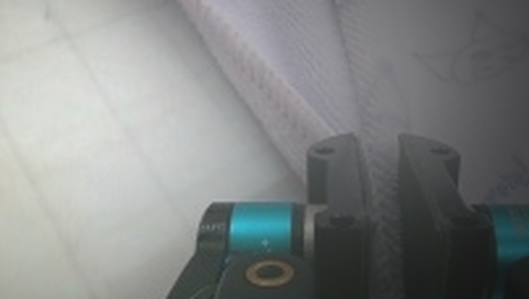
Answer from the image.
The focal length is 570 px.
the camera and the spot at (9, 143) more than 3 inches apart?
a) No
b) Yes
b) Yes
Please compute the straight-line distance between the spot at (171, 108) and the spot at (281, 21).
1.2 inches
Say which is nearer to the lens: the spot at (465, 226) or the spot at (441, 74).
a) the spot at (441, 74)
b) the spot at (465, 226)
b) the spot at (465, 226)
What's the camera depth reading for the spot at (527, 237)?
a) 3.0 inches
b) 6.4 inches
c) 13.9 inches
a) 3.0 inches
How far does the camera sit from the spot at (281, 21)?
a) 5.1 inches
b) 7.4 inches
a) 5.1 inches
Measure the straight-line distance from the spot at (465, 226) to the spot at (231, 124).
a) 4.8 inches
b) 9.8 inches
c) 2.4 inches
c) 2.4 inches
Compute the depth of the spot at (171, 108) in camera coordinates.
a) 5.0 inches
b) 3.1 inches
a) 5.0 inches
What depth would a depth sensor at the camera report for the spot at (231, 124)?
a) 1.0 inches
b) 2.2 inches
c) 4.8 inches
c) 4.8 inches
